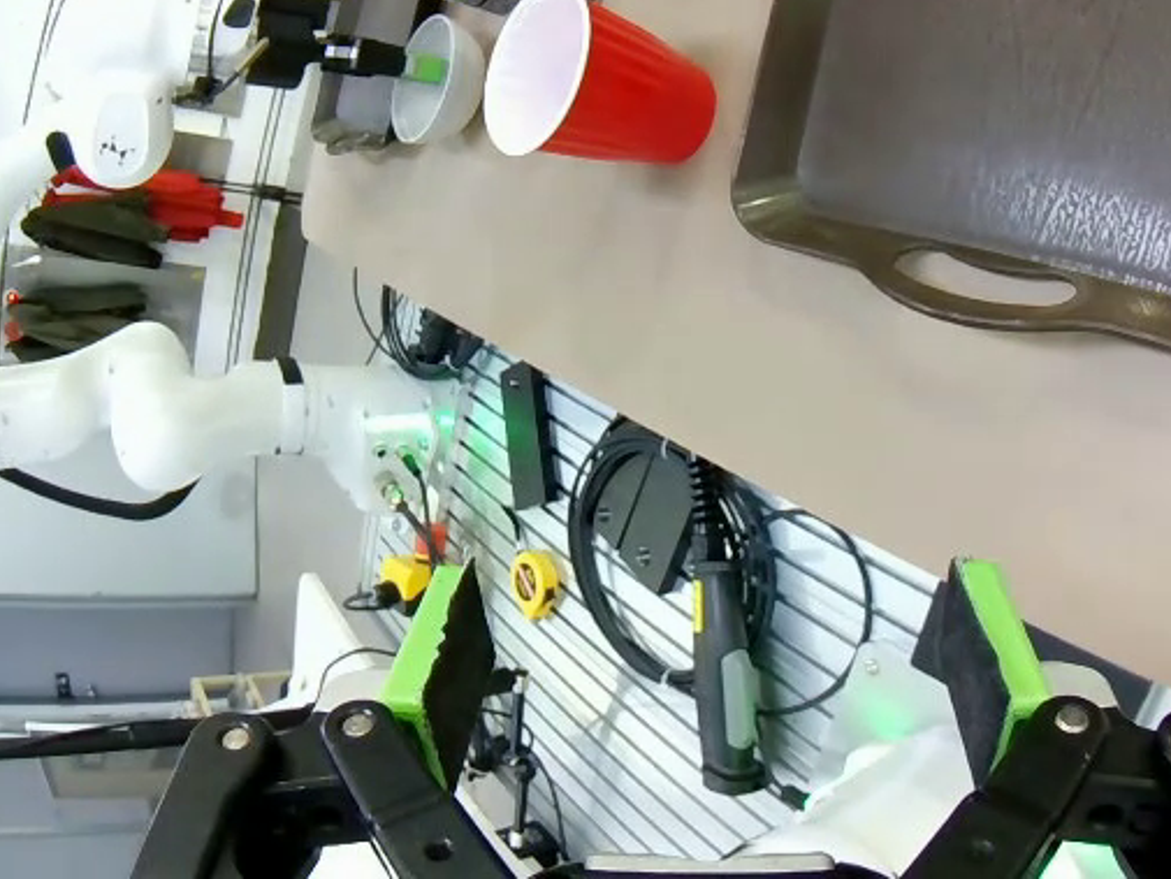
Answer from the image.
Is there more horizontal room between the tray @ <1065, 42> and the left edge of the photo than between it and the right edge?
=> Yes.
Between saying the tray @ <1065, 42> is on the photo's right and saying it is on the photo's left, which is the mistake, the second or the first?
=> The second.
